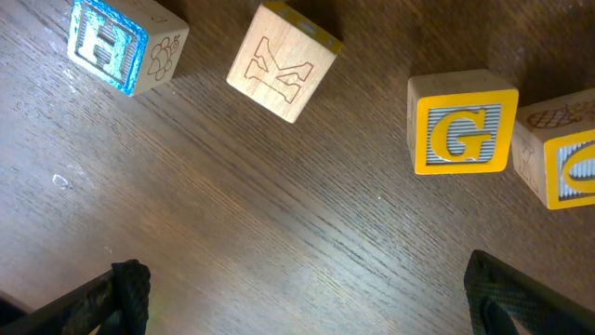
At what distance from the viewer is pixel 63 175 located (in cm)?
19.9

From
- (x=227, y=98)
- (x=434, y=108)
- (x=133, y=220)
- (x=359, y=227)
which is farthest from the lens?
(x=133, y=220)

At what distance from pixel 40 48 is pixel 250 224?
0.480 ft

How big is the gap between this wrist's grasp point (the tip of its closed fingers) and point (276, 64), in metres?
0.072

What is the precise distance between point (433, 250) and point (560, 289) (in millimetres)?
70

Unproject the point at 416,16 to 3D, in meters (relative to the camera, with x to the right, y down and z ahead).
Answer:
(0.046, -0.059, 0.116)

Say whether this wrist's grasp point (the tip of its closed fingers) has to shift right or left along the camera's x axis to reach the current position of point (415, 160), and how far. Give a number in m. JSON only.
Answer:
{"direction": "right", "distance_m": 0.045}

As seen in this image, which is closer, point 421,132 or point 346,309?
point 421,132

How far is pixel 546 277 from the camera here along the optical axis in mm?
161

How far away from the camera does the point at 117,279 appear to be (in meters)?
0.079

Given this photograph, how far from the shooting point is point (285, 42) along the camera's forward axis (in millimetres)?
103

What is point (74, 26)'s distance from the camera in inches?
4.45

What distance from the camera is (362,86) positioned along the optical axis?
0.434 feet

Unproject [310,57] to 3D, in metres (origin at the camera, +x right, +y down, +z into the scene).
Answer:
(0.004, -0.038, 0.104)

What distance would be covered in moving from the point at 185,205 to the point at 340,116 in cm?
11.2

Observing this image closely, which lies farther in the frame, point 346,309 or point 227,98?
point 346,309

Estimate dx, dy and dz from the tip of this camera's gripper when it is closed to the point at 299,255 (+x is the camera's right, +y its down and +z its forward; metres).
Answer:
(0.002, 0.021, 0.095)

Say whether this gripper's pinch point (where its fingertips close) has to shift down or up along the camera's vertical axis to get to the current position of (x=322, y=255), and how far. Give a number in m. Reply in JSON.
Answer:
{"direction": "down", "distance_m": 0.020}

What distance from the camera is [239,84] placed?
0.372 ft

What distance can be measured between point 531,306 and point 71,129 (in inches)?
8.82

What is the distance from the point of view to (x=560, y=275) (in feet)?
0.521

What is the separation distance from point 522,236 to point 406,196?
0.204 feet

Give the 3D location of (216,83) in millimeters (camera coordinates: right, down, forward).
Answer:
(-40, -41, 146)

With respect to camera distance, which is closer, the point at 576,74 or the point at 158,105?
the point at 576,74

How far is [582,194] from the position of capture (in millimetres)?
107

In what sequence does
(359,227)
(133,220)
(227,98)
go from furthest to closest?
1. (133,220)
2. (359,227)
3. (227,98)

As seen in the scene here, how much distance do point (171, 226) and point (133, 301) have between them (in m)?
0.128
